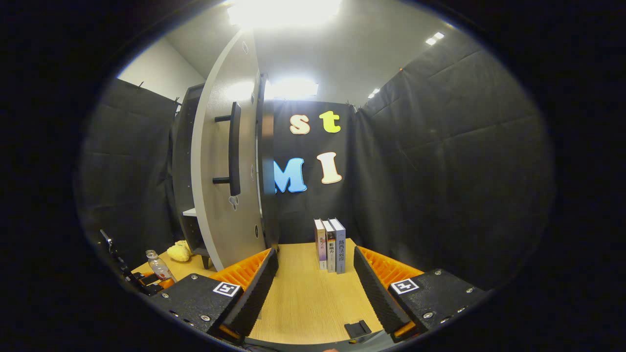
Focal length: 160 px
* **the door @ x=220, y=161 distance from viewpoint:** 0.204 m
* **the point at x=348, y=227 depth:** 1.167 m
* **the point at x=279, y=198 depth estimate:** 1.164 m
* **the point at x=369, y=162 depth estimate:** 1.153 m
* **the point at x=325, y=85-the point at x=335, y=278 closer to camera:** the point at x=335, y=278
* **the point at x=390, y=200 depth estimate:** 0.941 m
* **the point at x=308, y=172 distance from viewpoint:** 1.228 m
